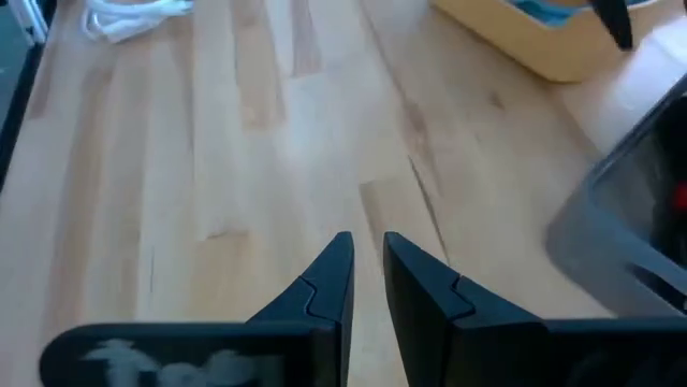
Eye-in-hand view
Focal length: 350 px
[request] Is the spot at pixel <503, 59> in front of the spot at pixel <265, 56>, as seen from the camera?
[reply] yes
[request] The spot at pixel <507, 181> from the spot at pixel <185, 38>, distance in mm? No need to be exact. Leave out the unit.
[reply] 361
[request] Give me the depth of the spot at pixel <185, 38>. Measure in mm. No need to be exact. Leave out the unit.
[reply] 385
[request] At what distance from the camera does the spot at pixel <139, 67> appear in mm? No need to be exact. Leave out the unit.
[reply] 373
